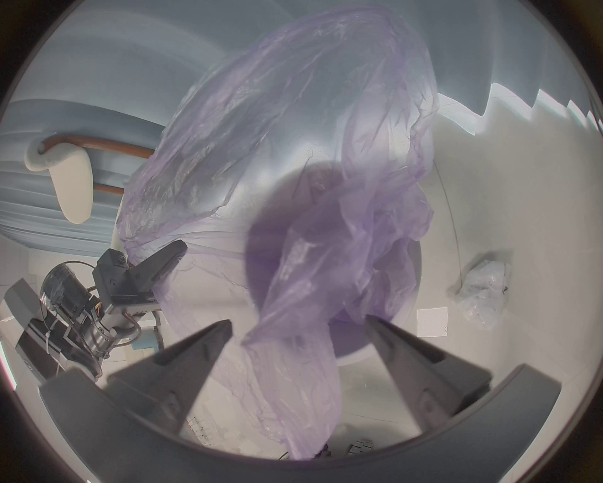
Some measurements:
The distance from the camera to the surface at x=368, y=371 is 32.3 centimetres.
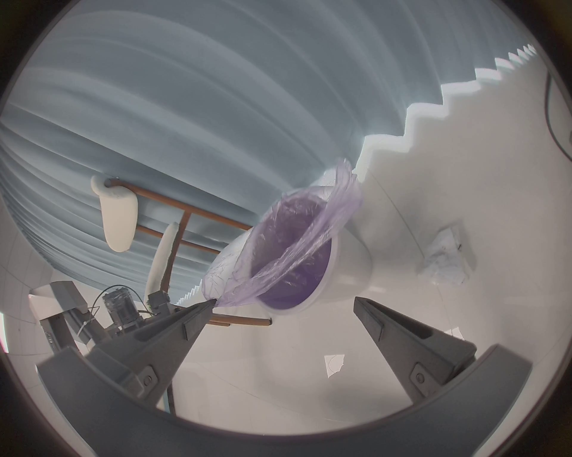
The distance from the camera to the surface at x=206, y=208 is 60.3 centimetres.
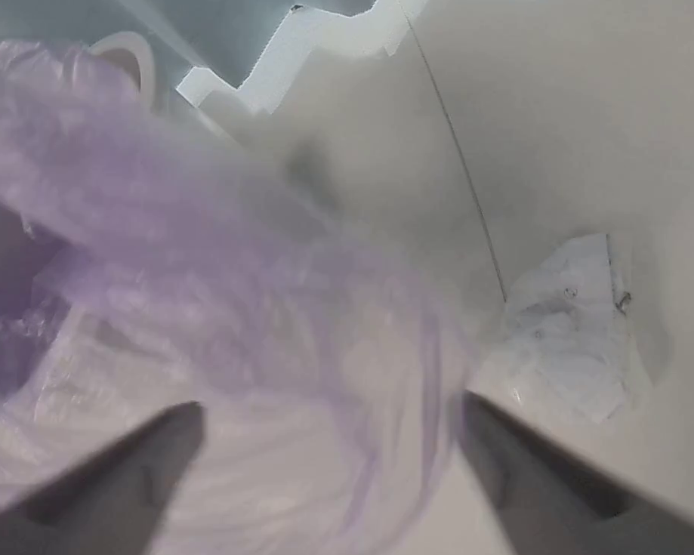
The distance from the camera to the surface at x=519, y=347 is 24.2 centimetres.
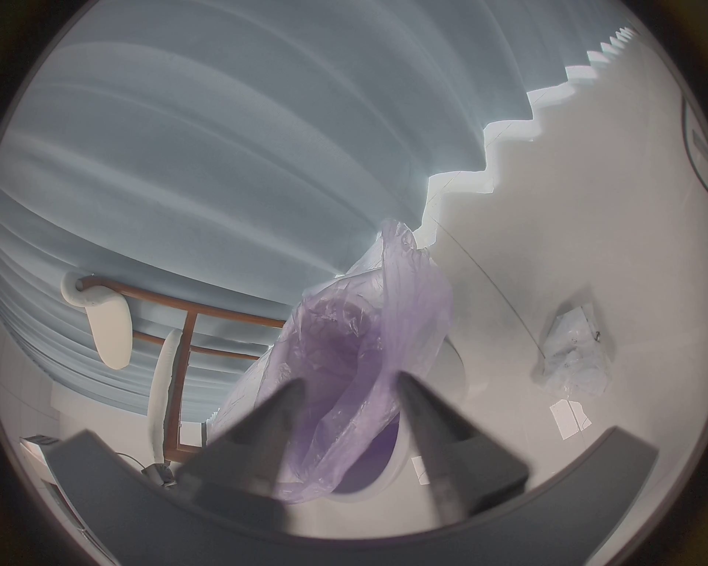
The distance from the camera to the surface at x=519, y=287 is 26.0 centimetres.
